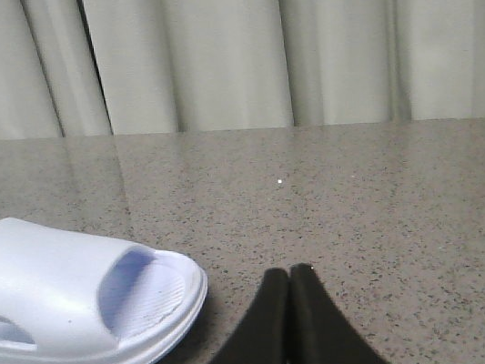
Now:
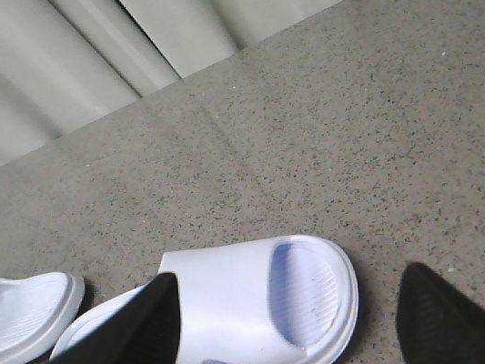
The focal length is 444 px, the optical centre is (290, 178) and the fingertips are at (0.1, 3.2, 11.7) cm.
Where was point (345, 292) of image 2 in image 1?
[189, 296]
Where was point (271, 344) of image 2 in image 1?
[84, 318]
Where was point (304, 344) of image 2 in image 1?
[121, 335]
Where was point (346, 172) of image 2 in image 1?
[235, 230]
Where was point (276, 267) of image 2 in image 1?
[125, 272]
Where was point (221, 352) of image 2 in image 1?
[20, 312]
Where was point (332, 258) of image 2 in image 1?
[190, 270]
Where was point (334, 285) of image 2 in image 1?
[180, 294]
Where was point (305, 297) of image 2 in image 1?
[143, 306]
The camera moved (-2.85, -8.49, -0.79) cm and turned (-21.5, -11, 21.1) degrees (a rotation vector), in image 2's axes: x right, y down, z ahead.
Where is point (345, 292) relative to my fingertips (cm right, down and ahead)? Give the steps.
Match in image 1: (189, 296)
Lens distortion: small
Without the rotation = (189, 296) rotated by (21.5, 11, -21.1) degrees = (294, 141)
Parallax in y = 141 − 292 = -151 px
Pixels from centre = 141 − 178 = -37 px
Depth = (focal length × move down − pixels from centre × move ahead) / parallax = (444 × (-8.49) − (-37) × (-0.79)) / (-151) = (-3769.56 − 29.23) / (-151) = -3798.79 / (-151) = 25.2 cm
Right of the camera = (x − centre x) × depth / focal length = (345 − 290) × 25.2 / 444 = 3.1 cm
Down from the camera = (y − centre y) × depth / focal length = (292 − 178) × 25.2 / 444 = 6.5 cm
Offset = (right, down, depth) − fingertips = (3.1, 6.5, 25.2) − (0.1, 3.2, 11.7) = (3.0, 3.3, 13.5) cm
Between the fingers? no
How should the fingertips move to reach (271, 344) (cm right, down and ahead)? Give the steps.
Match in image 1: (84, 318)
Lens distortion: small
Without the rotation = (84, 318) rotated by (21.5, 11, -21.1) degrees = (216, 189)
Parallax in y = 189 − 344 = -155 px
Pixels from centre = 189 − 178 = 11 px
Depth = (focal length × move down − pixels from centre × move ahead) / parallax = (444 × (-8.49) − 11 × (-0.79)) / (-155) = (-3769.56 − (-8.69)) / (-155) = -3760.87 / (-155) = 24.3 cm
Right of the camera = (x − centre x) × depth / focal length = (271 − 290) × 24.3 / 444 = -1.0 cm
Down from the camera = (y − centre y) × depth / focal length = (344 − 178) × 24.3 / 444 = 9.1 cm
Offset = (right, down, depth) − fingertips = (-1.0, 9.1, 24.3) − (0.1, 3.2, 11.7) = (-1.1, 5.9, 12.6) cm
Between the fingers? no
